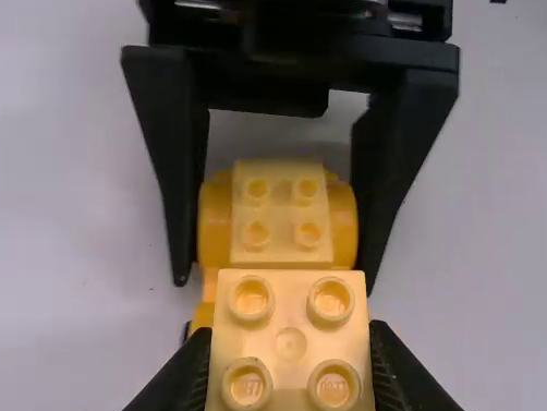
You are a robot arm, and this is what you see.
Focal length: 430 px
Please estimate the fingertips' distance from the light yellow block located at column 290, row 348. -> The gap is 1.4 cm.
